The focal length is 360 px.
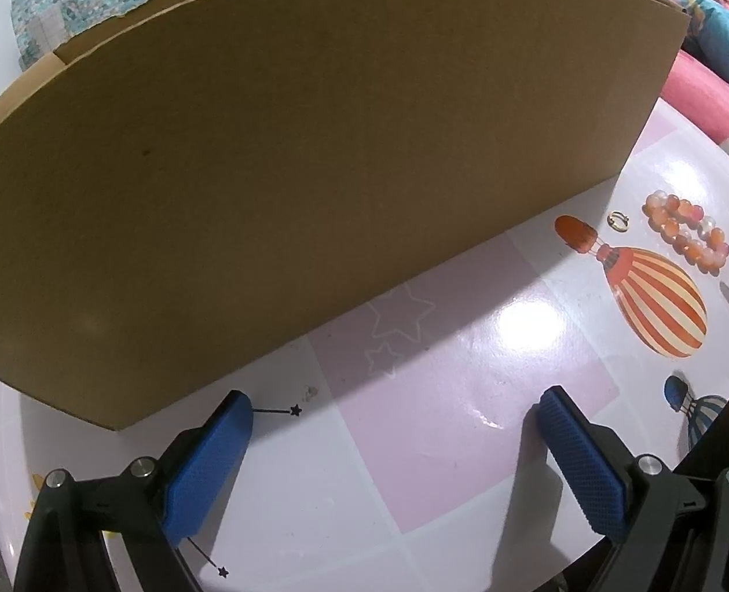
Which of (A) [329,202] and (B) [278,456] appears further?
(B) [278,456]

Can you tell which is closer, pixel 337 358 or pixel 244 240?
pixel 244 240

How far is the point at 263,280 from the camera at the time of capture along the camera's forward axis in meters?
0.092

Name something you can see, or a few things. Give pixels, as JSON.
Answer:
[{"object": "bracelet", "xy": [684, 231]}]

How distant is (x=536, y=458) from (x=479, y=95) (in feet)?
0.364

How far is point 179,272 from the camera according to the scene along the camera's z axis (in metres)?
0.074

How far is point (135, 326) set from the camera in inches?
3.09

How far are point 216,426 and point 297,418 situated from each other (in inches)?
1.30

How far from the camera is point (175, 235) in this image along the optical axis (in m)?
0.065

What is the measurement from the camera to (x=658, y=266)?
0.429ft

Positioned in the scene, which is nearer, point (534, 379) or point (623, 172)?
point (534, 379)

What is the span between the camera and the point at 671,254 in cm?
13.3

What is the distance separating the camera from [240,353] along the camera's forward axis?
4.56 inches

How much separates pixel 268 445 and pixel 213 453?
2.8cm

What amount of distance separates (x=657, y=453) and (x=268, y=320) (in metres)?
0.152

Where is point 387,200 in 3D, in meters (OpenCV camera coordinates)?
(0.006, -0.025, 0.091)

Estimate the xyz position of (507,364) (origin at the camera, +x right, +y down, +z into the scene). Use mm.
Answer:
(51, 25, 117)

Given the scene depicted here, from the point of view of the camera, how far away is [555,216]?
150mm
